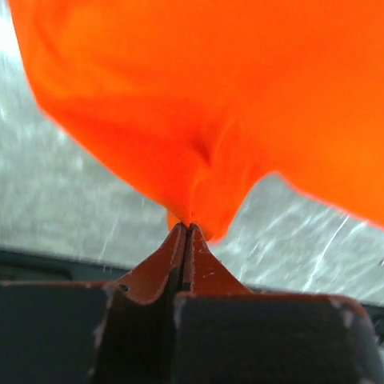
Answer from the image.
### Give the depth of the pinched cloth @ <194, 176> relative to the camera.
About 25.1 cm

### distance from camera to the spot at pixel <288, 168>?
About 26.6 cm

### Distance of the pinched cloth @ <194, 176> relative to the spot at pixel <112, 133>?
About 7.1 cm

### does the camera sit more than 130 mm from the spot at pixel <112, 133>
Yes

